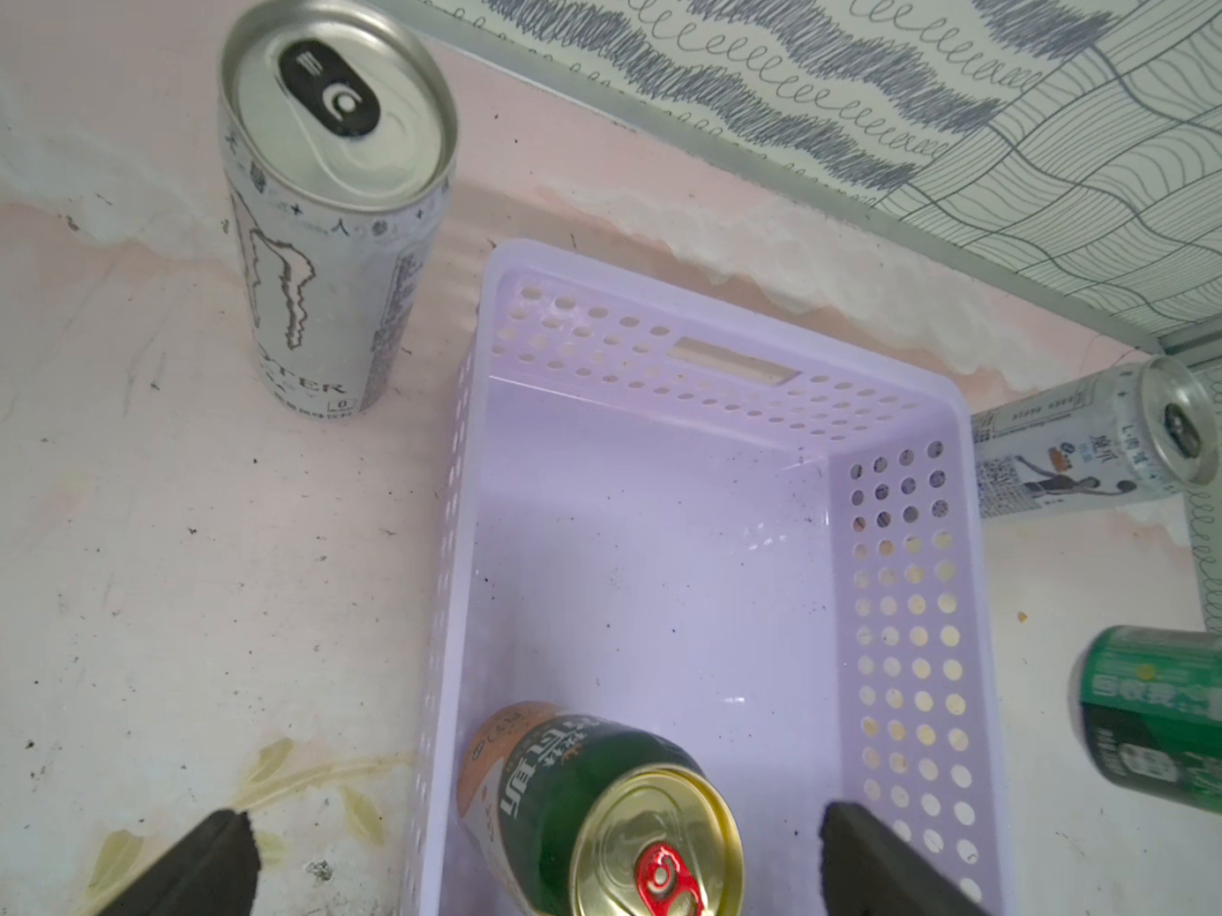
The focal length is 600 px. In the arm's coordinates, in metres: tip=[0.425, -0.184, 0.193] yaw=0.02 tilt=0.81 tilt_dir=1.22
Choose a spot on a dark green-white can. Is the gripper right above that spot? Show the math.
Dark green-white can: at (616, 842)
Spot straight below the gripper: (425, 766)
Gap right in the image ≈ 0.047 m
Gap up in the image ≈ -0.017 m
Image right, in the arm's axes = (cos(yaw), sin(yaw)) = (cos(0.02), sin(0.02)) = (1.000, 0.020)
Image up, in the arm's axes = (-sin(yaw), cos(yaw)) = (-0.020, 1.000)
Move = gap right · image right + gap up · image up = 0.047 · (1.000, 0.020) + (-0.017) · (-0.020, 1.000) = (0.047, -0.016) m
Target = tip + move = (0.425, -0.184) + (0.047, -0.016) = (0.472, -0.200) m
Distance to move = √(0.047² + (-0.016)²) = 0.050 m
Lined up (within 0.02 m)? 0.050 ≥ 0.02, so no
